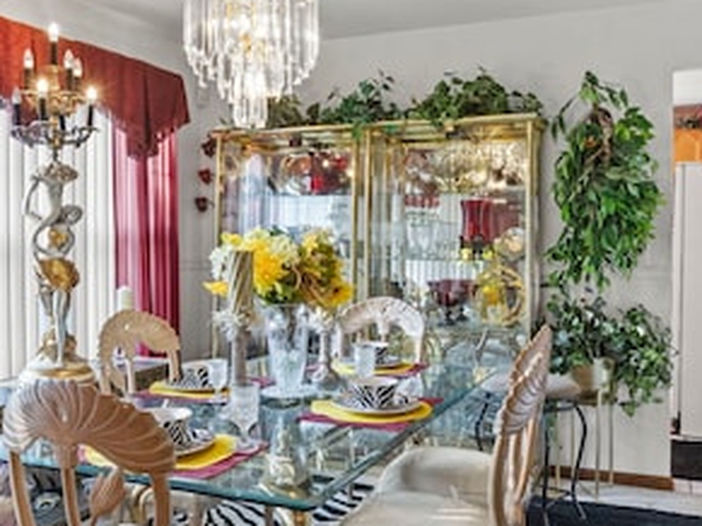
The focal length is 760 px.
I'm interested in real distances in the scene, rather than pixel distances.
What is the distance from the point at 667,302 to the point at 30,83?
320cm

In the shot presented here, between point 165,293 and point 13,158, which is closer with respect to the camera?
point 13,158

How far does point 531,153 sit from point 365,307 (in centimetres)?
128

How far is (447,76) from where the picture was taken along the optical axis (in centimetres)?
436

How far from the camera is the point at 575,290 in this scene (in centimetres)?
409

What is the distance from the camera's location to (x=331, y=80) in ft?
15.2

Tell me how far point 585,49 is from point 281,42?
217 centimetres

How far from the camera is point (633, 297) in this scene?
403 centimetres

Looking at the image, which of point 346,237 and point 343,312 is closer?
point 343,312

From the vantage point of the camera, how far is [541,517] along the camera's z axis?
11.6 ft

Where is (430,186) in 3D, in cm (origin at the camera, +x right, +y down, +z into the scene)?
(44, -42, 421)

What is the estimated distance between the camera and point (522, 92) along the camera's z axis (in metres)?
4.18

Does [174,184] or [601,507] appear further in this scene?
[174,184]

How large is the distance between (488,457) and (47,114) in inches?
76.4

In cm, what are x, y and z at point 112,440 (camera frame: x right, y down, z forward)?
(-45, 33, 142)

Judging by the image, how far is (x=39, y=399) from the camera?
145cm

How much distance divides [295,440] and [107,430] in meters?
0.74

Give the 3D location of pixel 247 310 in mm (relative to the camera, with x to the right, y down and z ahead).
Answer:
(-319, 143, 2317)

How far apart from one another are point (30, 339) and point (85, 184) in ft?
2.77

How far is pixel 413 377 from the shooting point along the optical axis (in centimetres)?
271

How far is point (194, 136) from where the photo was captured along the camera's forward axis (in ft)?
16.0

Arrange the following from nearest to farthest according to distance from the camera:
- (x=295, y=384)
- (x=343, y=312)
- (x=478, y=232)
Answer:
(x=295, y=384) < (x=343, y=312) < (x=478, y=232)

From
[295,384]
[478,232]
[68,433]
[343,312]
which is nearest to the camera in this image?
[68,433]
